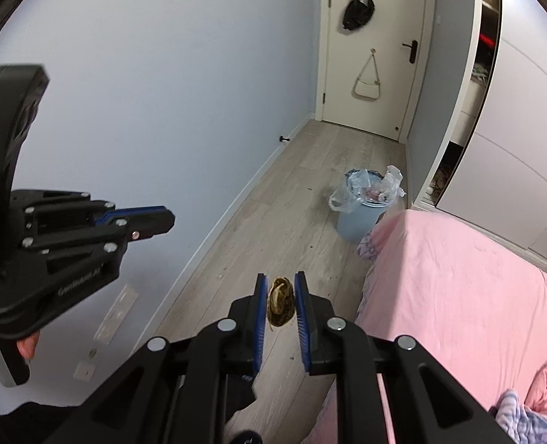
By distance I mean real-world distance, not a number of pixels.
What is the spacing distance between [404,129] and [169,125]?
2022 millimetres

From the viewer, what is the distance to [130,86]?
465mm

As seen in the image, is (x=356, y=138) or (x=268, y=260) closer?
(x=268, y=260)

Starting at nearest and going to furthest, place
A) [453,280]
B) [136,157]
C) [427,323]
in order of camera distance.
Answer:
[427,323] → [453,280] → [136,157]

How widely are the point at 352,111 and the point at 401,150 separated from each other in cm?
58.8

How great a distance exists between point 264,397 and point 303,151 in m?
1.642

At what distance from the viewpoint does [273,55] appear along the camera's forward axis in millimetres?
1089

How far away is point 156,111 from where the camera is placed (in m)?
0.595

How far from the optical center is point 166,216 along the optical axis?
0.480 ft

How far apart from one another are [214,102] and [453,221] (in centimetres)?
102.4

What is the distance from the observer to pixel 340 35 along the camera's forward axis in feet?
4.550

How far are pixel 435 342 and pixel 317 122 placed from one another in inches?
83.90

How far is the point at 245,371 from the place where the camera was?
0.212 ft

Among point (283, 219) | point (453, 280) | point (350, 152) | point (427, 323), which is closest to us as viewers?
point (427, 323)

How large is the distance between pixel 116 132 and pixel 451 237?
1052 millimetres

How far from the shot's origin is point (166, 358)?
0.060m

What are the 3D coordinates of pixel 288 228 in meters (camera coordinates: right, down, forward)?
(0.079, 0.035, 1.245)

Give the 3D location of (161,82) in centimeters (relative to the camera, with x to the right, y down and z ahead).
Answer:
(-35.2, -44.1, 55.8)

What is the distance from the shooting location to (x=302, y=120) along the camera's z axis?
1923 mm

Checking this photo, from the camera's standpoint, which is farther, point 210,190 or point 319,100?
point 319,100

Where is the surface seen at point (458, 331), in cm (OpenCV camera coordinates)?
(46.8, 27.5, 38.6)

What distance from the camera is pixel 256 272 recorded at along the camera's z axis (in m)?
1.075
